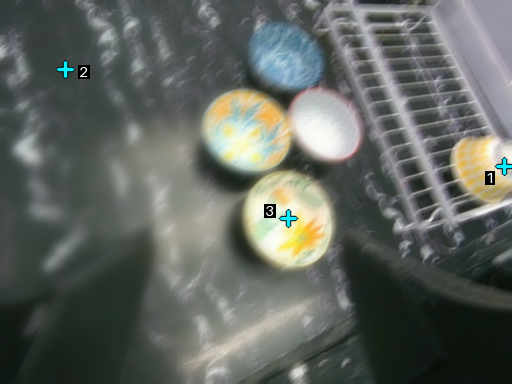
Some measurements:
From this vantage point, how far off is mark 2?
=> Around 42.2 centimetres.
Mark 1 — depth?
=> Around 47.5 centimetres.
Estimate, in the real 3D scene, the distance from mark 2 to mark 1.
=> Around 65.6 centimetres.
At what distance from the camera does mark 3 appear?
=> Around 44.2 centimetres.
